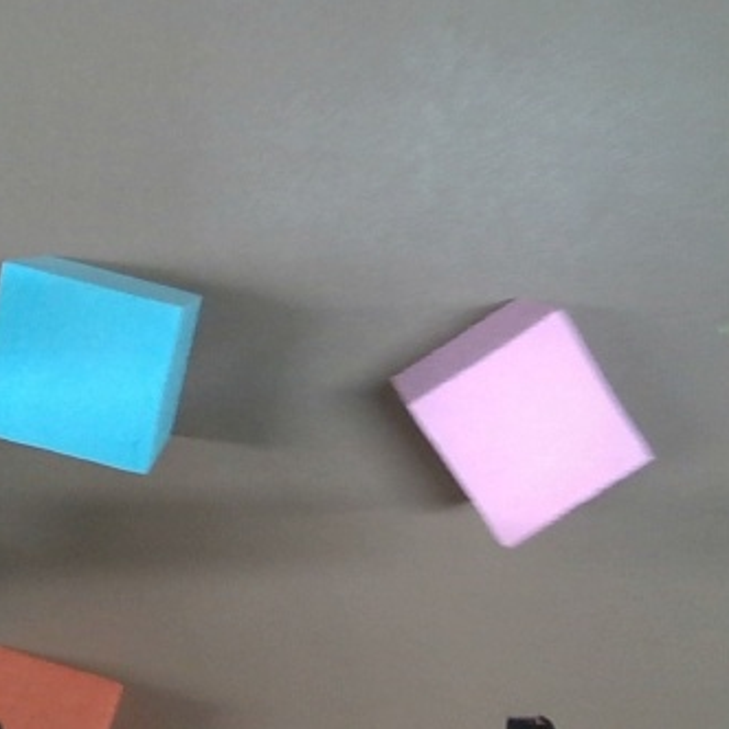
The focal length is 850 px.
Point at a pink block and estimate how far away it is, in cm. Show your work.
Position in the image: (523, 422)
Opposite edges: (445, 465), (600, 369)
Size in pixels = √((600 - 445)² + (465 - 369)²) = 182 px
Real size ≈ 6.0 cm
Depth = focal length · real size / size in pixels = 850 · 6.0 / 182 = 28.0 cm
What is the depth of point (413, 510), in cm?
34.9
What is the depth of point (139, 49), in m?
0.310
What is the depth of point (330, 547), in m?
0.352
